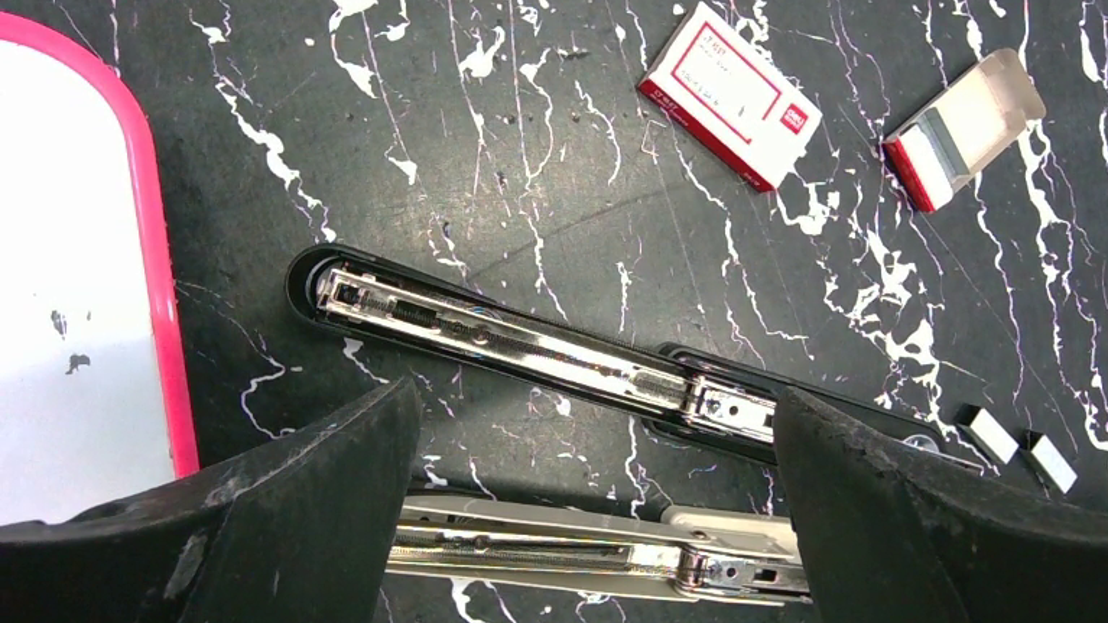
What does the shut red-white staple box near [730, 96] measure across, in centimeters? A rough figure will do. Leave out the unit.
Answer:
4
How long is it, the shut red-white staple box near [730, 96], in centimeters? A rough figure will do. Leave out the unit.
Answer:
7
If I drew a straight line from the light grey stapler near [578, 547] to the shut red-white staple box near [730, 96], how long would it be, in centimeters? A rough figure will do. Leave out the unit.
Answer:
18
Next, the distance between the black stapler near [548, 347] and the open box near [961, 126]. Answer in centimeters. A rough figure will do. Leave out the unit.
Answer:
22
